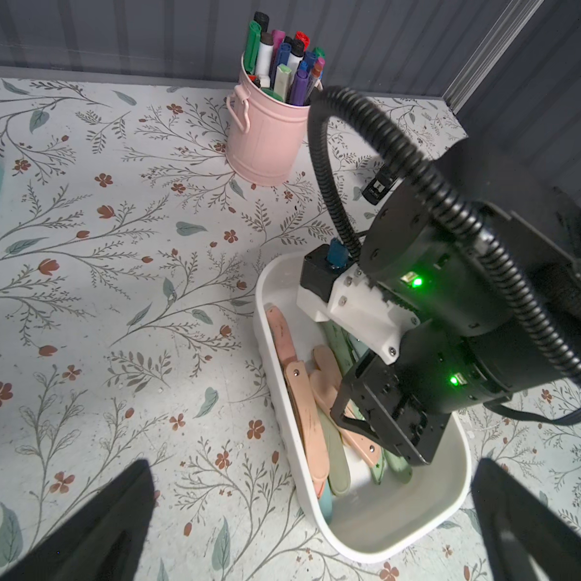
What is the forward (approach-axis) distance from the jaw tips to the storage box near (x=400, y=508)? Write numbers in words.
one hundred fifteen millimetres
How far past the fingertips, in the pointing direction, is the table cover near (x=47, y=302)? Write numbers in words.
one hundred eighty-five millimetres
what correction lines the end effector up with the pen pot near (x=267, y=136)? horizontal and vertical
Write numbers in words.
left: fifty millimetres / up: sixty-eight millimetres
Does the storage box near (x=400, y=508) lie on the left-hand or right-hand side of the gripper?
right
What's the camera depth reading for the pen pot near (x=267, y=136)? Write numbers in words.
three hundred seventy millimetres
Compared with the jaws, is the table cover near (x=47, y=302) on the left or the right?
left
